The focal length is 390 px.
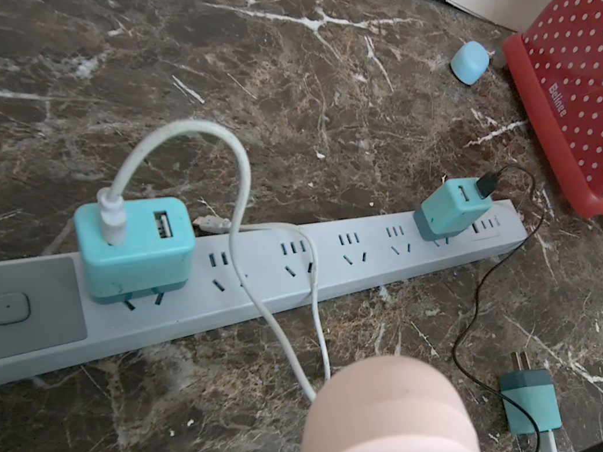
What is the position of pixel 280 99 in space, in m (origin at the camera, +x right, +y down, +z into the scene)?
(-0.013, -0.098, 0.350)

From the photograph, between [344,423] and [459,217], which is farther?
[459,217]

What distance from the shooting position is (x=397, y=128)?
15.45 inches

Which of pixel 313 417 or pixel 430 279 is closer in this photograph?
pixel 313 417

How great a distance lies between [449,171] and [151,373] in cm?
31.7

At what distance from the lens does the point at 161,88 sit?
12.28 inches

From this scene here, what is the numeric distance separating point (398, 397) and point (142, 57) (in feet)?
1.01

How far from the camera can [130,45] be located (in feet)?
1.05

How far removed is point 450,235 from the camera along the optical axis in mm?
297

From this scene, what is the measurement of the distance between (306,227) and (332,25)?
257mm

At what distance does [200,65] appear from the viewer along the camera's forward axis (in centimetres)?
33.5

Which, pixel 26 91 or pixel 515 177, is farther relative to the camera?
pixel 515 177

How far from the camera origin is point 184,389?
0.22 m

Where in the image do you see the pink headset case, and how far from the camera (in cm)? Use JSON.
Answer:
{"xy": [385, 437], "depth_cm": 6.9}

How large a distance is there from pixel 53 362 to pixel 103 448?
4.5 cm

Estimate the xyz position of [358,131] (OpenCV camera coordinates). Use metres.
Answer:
(0.056, -0.082, 0.369)

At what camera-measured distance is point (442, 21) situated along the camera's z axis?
0.53 meters

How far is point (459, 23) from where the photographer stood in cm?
54.9
